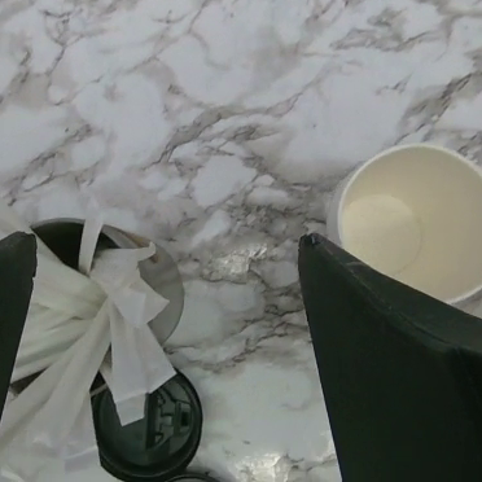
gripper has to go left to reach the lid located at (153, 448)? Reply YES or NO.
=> YES
